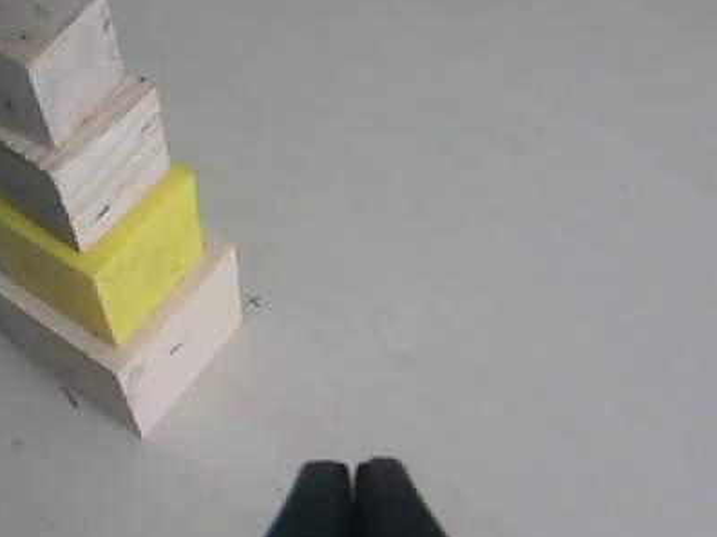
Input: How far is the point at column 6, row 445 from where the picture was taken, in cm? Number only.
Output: 44.0
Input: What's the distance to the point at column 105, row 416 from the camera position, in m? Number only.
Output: 0.450
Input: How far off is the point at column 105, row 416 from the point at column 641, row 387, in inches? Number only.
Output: 11.0
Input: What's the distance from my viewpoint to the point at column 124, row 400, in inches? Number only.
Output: 16.0
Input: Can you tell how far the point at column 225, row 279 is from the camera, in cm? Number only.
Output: 43.0
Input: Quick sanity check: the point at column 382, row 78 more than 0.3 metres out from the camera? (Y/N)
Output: Y
